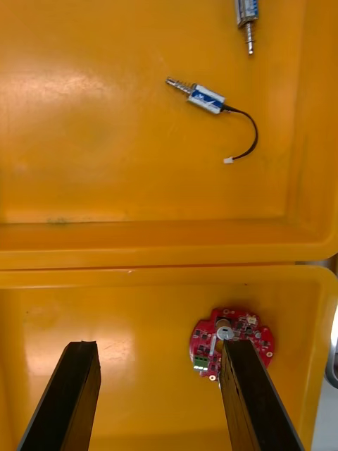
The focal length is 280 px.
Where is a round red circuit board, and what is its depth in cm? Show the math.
Location: (205, 343)
Endpoints: (189, 351), (269, 330)
Apparent size = √((269 - 189)² + (351 - 330)²) = 83 px
Actual size ≈ 8.9 cm
Depth = focal length × actual size / apparent size = 280 × 8.9 / 83 = 30.0 cm
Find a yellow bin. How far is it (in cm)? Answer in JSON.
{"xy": [142, 332], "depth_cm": 30.1}
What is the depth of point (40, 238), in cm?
23.6
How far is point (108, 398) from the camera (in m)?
0.319
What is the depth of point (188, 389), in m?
0.323
